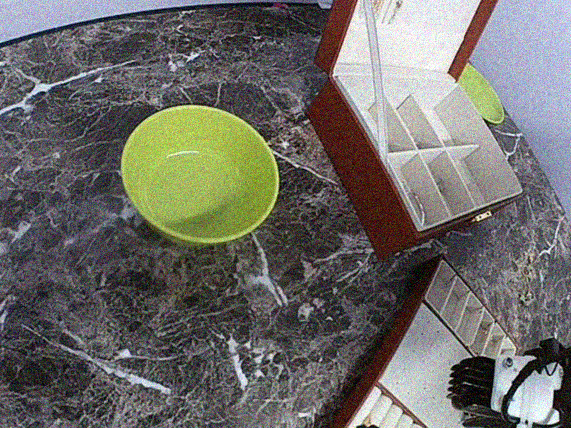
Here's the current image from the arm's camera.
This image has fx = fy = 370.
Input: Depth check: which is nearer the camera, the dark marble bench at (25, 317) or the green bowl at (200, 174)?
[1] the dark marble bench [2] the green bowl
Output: [1]
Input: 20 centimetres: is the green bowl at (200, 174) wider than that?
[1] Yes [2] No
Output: [2]
